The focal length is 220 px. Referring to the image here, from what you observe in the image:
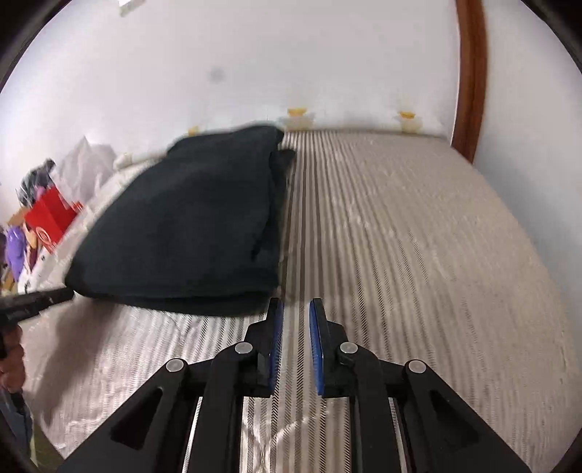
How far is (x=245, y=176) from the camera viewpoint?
0.726ft

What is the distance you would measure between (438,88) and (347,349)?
0.56 metres

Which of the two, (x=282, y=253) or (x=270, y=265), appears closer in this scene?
(x=270, y=265)

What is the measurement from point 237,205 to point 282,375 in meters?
0.15

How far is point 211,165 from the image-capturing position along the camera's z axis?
0.794ft

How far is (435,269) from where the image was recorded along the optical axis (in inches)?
7.50

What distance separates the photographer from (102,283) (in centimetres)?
16.6

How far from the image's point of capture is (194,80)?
373 millimetres

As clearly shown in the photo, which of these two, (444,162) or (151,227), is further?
(444,162)

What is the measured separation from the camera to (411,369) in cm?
6.1

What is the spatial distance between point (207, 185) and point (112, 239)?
124 mm

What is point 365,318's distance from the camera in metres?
0.17

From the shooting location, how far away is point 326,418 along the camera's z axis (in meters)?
0.12

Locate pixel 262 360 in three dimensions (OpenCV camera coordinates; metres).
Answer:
(-0.011, 0.041, 0.075)

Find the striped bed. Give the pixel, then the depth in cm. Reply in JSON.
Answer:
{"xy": [418, 237], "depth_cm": 21.8}

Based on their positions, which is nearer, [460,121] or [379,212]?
[379,212]

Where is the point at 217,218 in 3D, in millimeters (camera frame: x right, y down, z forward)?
(-65, -25, 186)

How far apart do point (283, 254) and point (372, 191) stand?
5.78 inches
